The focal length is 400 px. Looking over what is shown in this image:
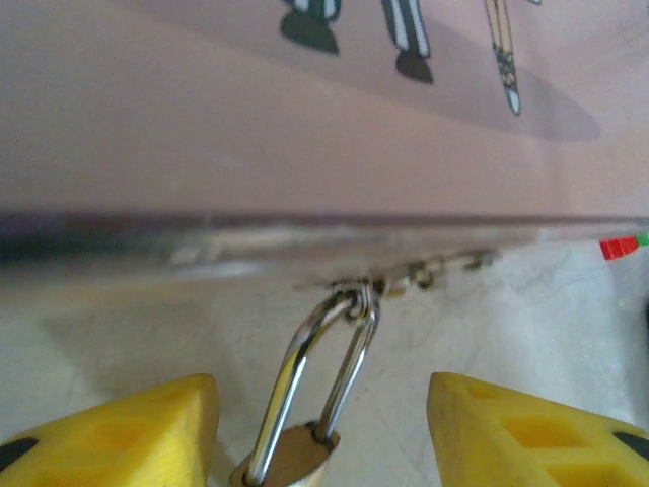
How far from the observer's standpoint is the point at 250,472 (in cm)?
8.5

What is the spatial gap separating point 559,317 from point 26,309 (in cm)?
27.1

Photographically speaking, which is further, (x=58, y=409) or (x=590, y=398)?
(x=590, y=398)

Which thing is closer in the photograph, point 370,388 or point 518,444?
point 518,444

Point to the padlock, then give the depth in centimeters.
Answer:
(291, 460), 8.9 centimeters

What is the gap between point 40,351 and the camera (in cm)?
8.8

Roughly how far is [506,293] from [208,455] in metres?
0.18

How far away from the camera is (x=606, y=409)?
10.73 inches

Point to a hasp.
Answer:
(357, 292)

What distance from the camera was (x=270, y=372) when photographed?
0.398 ft

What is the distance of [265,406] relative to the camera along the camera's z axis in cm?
11.9

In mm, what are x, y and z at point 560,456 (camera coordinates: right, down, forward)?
(36, 31, 58)

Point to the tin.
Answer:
(305, 122)

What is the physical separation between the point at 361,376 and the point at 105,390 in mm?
83

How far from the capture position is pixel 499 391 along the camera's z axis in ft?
0.26

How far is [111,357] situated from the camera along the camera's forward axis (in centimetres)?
9.6

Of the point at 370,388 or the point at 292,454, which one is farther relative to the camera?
the point at 370,388

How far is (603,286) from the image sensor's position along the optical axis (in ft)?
1.00

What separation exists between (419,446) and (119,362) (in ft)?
0.39

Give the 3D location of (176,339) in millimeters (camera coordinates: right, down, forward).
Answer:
(-38, 25, 106)
